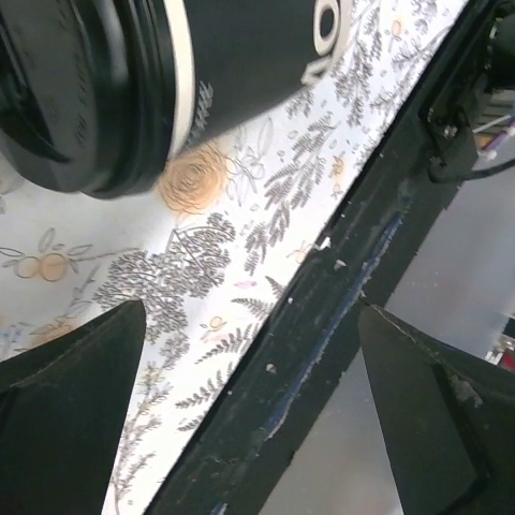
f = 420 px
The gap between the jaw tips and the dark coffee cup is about 8.6 cm.
